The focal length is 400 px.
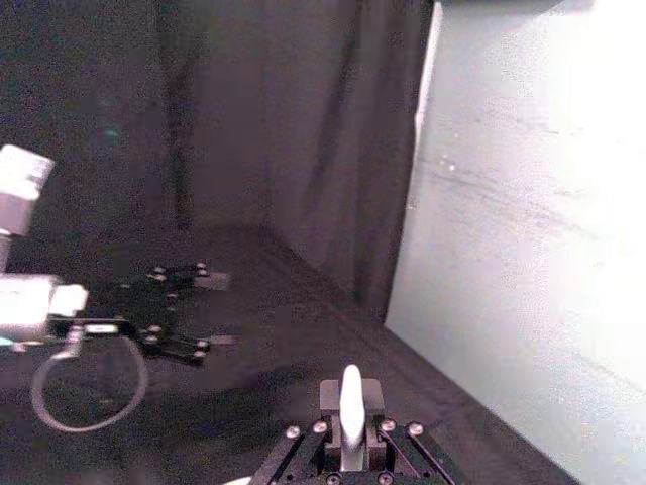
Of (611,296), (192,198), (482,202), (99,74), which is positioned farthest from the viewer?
(192,198)

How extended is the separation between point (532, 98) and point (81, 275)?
79.7cm

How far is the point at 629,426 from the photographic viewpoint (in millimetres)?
605

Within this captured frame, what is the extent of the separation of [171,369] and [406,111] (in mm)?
649

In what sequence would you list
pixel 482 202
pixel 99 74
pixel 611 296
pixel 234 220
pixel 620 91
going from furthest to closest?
pixel 234 220
pixel 482 202
pixel 99 74
pixel 611 296
pixel 620 91

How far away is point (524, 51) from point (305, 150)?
0.434 metres

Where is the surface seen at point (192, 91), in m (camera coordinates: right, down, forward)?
(-0.240, -0.280, 0.730)

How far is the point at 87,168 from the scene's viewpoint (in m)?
0.702

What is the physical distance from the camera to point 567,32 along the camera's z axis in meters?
0.591

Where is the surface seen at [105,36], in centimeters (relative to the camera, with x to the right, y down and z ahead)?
(-34.6, -33.0, 62.8)

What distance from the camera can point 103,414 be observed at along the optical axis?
1.278 ft

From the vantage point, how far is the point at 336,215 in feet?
3.015

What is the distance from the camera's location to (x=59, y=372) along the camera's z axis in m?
0.436

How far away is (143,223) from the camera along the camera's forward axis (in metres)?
0.794

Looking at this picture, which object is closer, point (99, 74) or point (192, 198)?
point (99, 74)

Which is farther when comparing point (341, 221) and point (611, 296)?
point (341, 221)

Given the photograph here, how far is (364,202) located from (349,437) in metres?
0.790

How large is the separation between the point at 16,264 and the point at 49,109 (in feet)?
0.877

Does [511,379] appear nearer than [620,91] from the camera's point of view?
No

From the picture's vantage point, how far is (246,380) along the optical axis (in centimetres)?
45.4

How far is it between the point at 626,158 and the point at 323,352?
503 mm

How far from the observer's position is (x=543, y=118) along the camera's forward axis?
25.16 inches

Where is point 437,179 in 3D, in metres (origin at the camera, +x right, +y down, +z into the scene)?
(0.242, -0.135, 0.835)
